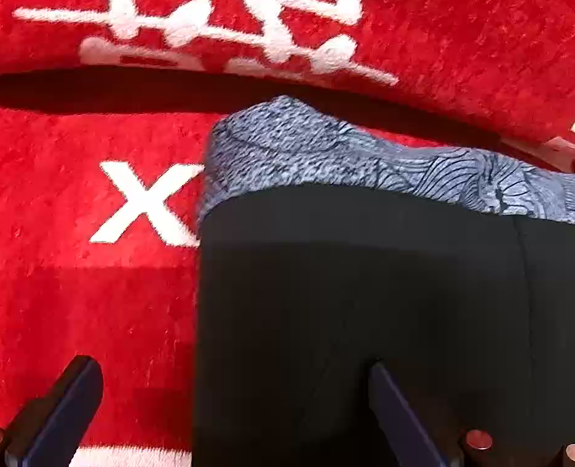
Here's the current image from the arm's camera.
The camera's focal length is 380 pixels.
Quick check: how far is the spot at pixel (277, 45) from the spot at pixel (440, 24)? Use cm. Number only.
9.5
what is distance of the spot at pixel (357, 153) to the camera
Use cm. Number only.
14.5
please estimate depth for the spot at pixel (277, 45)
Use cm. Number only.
17.7
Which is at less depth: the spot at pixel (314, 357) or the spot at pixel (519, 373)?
spot at pixel (314, 357)
